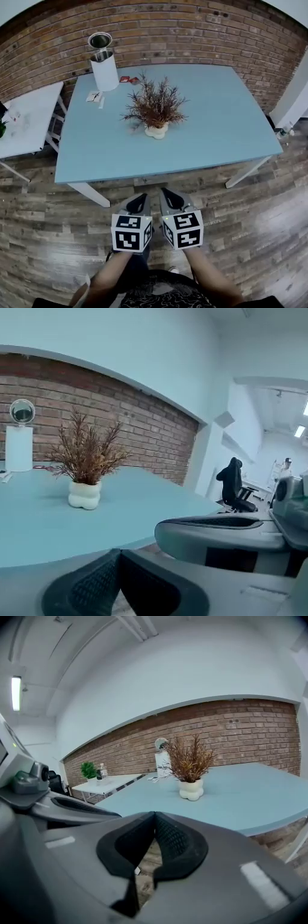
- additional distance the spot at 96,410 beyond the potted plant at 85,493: 57 cm.
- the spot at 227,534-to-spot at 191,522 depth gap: 3 cm.
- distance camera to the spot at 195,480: 180 cm.
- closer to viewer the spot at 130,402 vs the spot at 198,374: The spot at 130,402.
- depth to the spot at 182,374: 126 cm.
